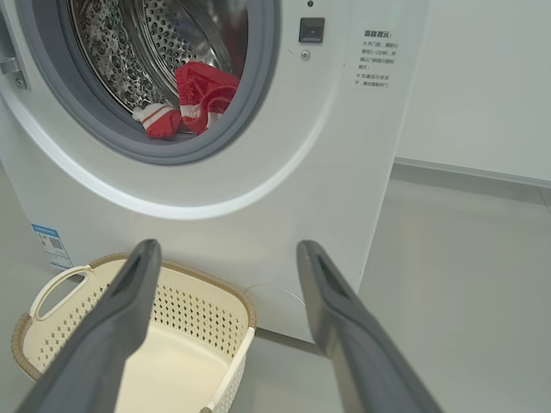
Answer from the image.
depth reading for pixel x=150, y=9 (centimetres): 63.5
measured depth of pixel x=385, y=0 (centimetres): 27.6
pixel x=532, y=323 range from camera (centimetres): 63.3
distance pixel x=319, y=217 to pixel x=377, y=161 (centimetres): 8.7
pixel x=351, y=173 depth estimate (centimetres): 36.0
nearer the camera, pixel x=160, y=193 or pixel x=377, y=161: pixel x=377, y=161
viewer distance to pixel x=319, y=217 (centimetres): 39.7
